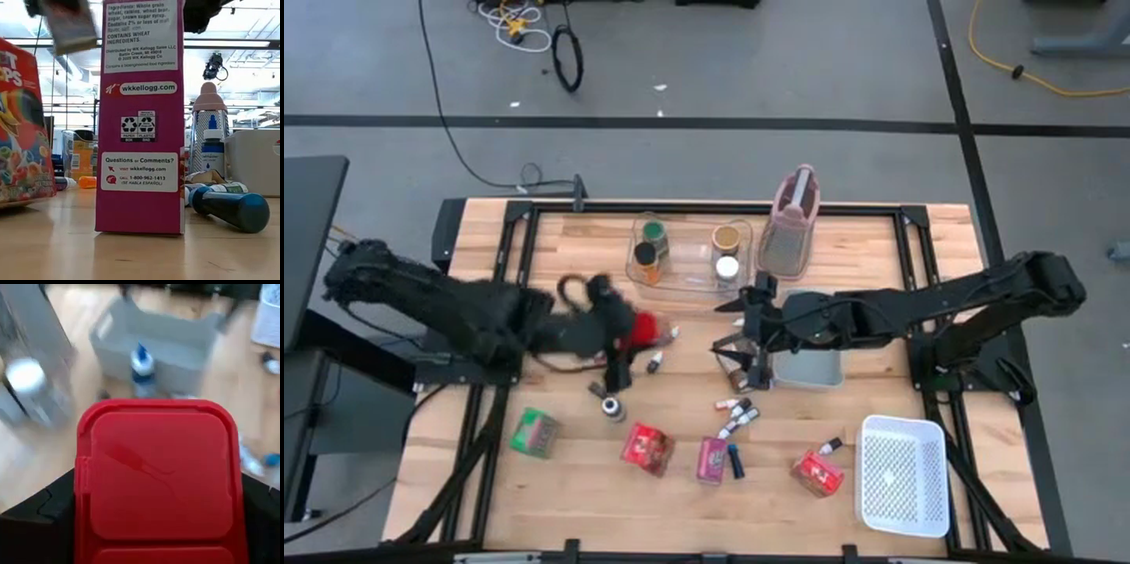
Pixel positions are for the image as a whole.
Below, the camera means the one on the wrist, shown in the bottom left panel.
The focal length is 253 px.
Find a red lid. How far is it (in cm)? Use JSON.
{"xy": [157, 470], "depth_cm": 6.7}
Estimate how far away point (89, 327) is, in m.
0.535
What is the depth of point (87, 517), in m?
0.068
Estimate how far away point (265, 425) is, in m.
0.389
